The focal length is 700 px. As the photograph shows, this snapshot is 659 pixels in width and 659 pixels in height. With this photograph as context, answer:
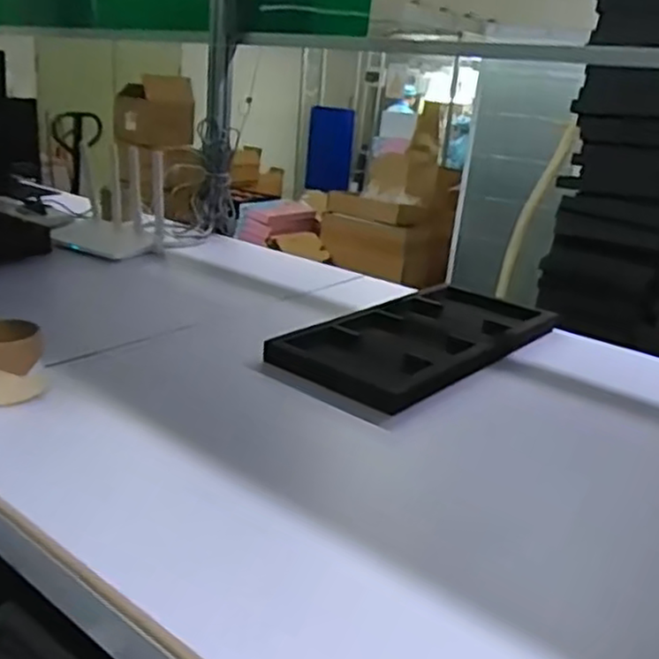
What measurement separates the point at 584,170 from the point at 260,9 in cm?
104.4

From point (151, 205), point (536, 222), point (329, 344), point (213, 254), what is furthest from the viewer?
point (536, 222)

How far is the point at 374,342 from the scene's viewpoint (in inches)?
40.97

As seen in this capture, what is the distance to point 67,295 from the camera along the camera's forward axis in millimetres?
1219

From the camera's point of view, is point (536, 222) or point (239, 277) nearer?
point (239, 277)

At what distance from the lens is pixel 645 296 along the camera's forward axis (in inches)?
79.88

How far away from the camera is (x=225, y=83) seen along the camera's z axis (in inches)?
66.75

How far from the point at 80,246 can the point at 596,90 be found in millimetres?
1467

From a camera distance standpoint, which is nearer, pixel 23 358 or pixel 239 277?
pixel 23 358

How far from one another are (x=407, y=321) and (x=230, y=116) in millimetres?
883

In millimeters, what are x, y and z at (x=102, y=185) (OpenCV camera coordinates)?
(-541, -342, 1645)

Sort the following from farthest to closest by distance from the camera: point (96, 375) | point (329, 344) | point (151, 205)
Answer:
point (151, 205), point (329, 344), point (96, 375)

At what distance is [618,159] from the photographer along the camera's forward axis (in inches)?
79.74

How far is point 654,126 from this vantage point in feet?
6.41

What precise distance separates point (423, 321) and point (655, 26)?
142.6 centimetres

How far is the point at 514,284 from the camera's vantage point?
9.501 feet

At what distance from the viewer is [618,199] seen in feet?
6.71

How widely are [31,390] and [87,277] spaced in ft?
1.78

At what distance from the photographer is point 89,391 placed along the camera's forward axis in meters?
0.85

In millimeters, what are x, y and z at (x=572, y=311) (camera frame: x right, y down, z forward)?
(729, -53, 2140)

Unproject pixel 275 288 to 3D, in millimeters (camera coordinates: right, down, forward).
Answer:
(-104, -77, 1316)

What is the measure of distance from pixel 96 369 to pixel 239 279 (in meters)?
0.52
